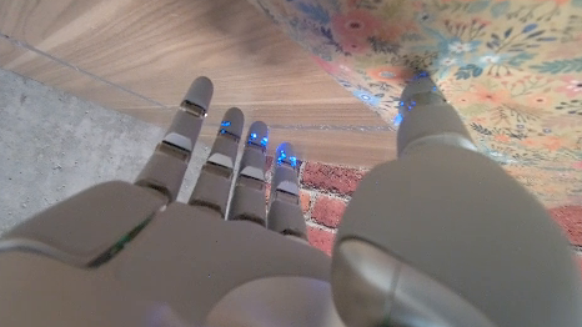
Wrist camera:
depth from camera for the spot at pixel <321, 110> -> The depth is 31.2 centimeters.
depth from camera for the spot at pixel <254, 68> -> The depth is 24.4 centimeters.
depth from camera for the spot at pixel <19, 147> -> The depth is 47.6 centimeters.
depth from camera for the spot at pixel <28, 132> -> The depth is 48.5 centimeters.
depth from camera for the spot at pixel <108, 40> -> The depth is 25.0 centimeters.
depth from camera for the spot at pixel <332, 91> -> The depth is 25.6 centimeters.
